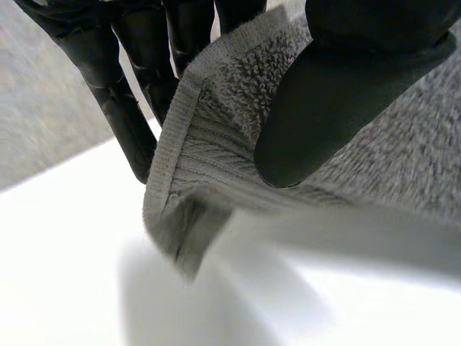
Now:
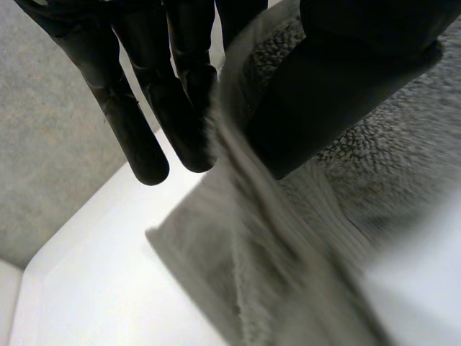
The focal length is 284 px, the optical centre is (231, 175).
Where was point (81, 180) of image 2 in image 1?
[23, 152]
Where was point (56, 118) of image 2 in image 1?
[13, 55]
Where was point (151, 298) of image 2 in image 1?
out of view
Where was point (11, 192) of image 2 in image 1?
out of view
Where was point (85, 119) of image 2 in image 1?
[57, 71]
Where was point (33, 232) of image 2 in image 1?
out of view
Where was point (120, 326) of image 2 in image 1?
out of view
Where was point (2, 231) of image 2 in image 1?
out of view
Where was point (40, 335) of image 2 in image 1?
out of view
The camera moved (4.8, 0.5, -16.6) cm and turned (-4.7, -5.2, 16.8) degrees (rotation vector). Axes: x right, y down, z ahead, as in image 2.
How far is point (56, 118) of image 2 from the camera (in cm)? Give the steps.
Match in image 1: (13, 55)
Lens distortion: small
With the camera's turn undone = (13, 55) rotated by (4.7, 5.2, -16.8) degrees = (19, 99)
Disparity in x = 19 - 56 = -37 px
Pixels from centre = 19 - 231 = -212 px
Depth = (focal length * move right - pixels from centre * move ahead) / disparity = (284 * 4.8 - (-212) * (-16.6)) / (-37) = (1363.2 - 3519.2) / (-37) = -2156 / (-37) = 58.3 cm
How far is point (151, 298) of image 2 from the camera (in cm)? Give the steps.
Match in image 1: out of view, so can't triangulate
Estimated depth ≈ 30.3 cm
